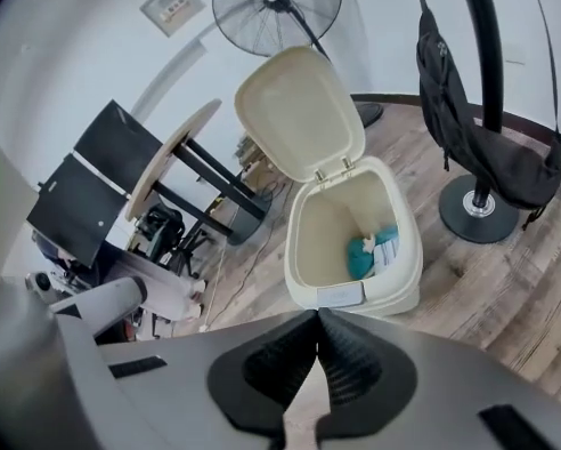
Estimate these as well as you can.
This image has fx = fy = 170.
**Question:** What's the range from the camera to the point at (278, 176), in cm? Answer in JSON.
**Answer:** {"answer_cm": 167.6}

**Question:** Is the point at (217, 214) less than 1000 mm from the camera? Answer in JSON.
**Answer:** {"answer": false}

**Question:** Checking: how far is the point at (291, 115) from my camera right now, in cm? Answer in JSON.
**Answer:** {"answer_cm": 29.1}

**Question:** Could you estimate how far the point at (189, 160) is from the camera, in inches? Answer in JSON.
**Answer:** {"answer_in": 41.3}

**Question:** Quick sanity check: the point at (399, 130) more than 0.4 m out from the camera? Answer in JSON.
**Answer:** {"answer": true}

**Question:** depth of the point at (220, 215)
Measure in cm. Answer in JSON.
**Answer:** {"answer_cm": 226.0}

